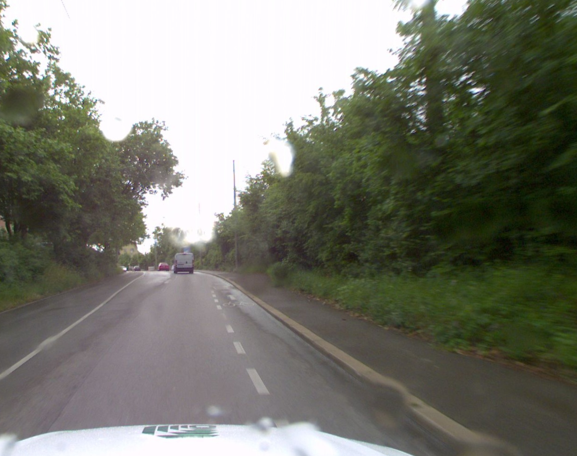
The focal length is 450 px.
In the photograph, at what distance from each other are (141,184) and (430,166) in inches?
1368

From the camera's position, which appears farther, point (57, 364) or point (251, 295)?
point (251, 295)

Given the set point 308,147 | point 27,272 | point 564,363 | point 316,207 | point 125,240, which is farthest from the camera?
point 125,240

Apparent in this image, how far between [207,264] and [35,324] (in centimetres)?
5395

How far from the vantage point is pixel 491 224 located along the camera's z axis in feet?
26.2

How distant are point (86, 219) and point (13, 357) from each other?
953 inches

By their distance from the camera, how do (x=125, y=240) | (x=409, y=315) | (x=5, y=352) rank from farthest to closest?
(x=125, y=240)
(x=409, y=315)
(x=5, y=352)

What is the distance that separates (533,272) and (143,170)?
35.8m

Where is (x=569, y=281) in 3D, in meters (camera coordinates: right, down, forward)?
(3.38, 0.69, 6.76)

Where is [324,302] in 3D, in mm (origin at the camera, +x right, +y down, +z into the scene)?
(838, 2020, 12975)

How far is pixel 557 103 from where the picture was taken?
19.4ft

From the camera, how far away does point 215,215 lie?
5596 centimetres

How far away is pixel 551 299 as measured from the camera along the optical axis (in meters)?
6.65

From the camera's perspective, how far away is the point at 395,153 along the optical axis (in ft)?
32.5

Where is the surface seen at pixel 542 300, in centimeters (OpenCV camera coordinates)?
(302, 92, 660)

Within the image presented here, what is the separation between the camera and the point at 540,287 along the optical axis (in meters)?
6.72

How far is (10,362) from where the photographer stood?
6.15 meters

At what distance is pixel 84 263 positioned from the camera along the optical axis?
96.1 feet

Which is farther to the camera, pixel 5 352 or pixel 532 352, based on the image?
pixel 5 352

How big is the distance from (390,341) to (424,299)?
97 centimetres

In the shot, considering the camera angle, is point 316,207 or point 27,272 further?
point 27,272

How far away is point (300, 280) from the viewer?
55.2 ft

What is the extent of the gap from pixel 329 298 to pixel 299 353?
614 centimetres
